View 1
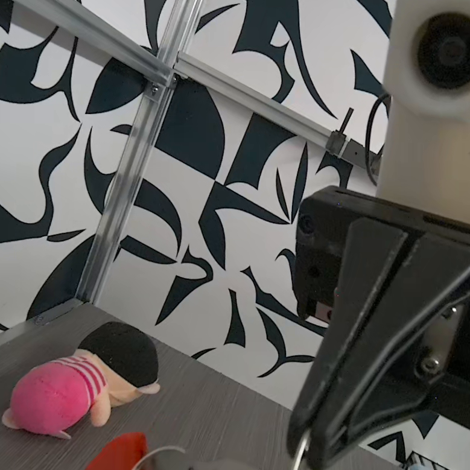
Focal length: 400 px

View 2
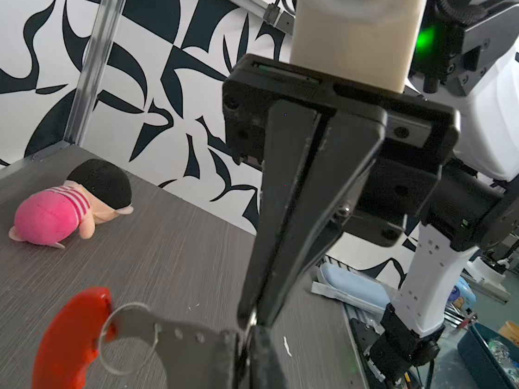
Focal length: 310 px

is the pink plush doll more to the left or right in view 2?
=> left
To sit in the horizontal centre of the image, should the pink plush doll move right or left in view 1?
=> right
